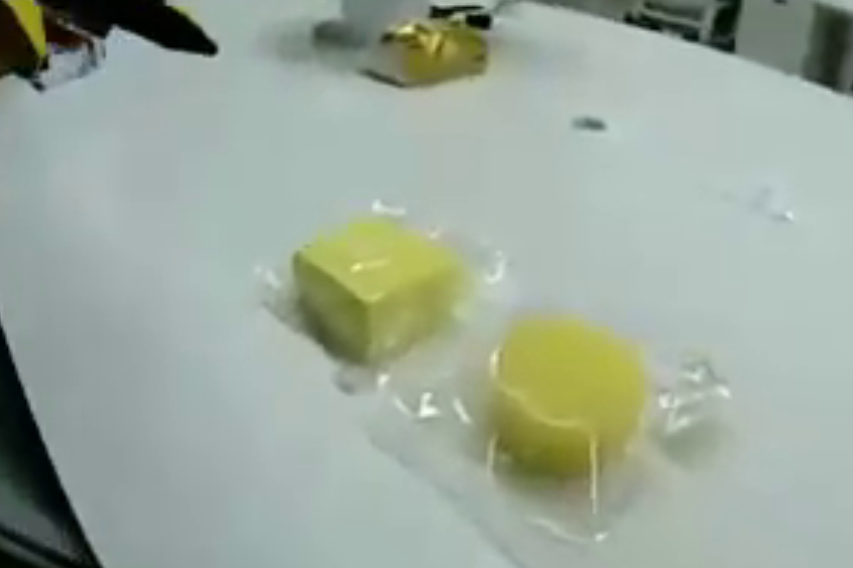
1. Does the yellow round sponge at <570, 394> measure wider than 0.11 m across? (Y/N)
N
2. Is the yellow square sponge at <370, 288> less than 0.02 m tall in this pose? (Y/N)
N
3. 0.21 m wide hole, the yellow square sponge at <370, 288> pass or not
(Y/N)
Y
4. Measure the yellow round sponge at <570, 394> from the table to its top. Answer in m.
0.042 m
